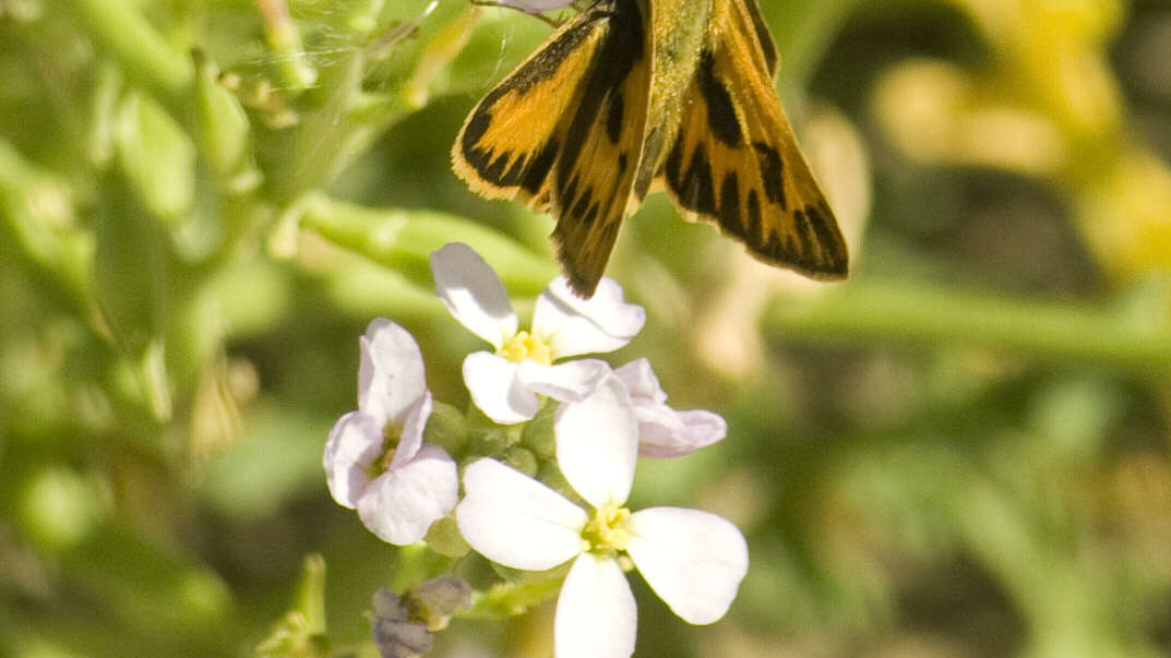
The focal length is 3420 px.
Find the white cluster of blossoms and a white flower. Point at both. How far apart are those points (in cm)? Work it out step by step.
White cluster of blossoms: at (581, 452), depth ≈ 16.1 cm
White flower: at (599, 540), depth ≈ 16.2 cm
Gap in the image plane ≈ 0.4 cm
Depth gap = 16.2 - 16.1 = 0.1 cm
Total distance = sqrt(gap in the image plane^2 + depth gap^2) = sqrt(0.4^2 + 0.1^2) = 0.4 cm
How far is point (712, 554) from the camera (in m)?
0.163
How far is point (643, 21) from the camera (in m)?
0.167
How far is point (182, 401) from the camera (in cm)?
20.5
